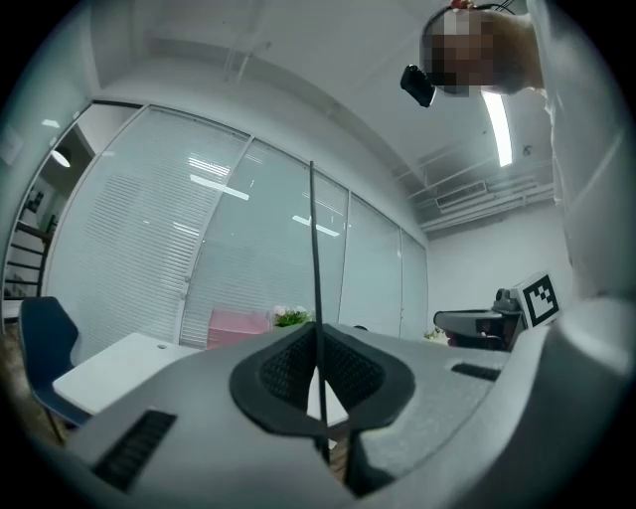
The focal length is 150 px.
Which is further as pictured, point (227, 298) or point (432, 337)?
point (432, 337)

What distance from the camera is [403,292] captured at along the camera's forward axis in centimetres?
190.8

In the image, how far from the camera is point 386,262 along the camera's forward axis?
175.2 centimetres

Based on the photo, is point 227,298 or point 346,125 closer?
point 227,298

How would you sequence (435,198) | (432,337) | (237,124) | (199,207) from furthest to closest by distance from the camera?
(435,198)
(432,337)
(237,124)
(199,207)

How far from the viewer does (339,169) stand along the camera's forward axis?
5.199 feet

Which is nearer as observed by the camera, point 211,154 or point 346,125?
point 211,154

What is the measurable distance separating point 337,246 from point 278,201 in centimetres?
62.6

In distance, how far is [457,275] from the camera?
2.30 m

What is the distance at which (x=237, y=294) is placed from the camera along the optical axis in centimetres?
80.3

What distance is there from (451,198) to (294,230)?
3644 mm

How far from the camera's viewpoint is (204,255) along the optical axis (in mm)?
736

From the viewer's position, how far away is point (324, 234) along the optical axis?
127.5 centimetres

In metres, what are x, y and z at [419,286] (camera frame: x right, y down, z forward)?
(1.778, 0.581, 2.296)

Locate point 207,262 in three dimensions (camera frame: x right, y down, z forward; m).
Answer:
(-0.631, 0.053, 0.740)

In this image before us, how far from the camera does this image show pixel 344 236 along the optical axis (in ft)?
4.62

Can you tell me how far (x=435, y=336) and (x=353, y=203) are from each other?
2.25 m

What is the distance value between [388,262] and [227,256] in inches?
67.90

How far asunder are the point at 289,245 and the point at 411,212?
2793 mm

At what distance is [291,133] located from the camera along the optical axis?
4.207 feet

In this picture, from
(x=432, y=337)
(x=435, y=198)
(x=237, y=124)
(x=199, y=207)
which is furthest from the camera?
(x=435, y=198)

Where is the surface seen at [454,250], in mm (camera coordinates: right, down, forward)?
(2865, -77, 2505)

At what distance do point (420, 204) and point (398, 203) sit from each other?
1168 millimetres
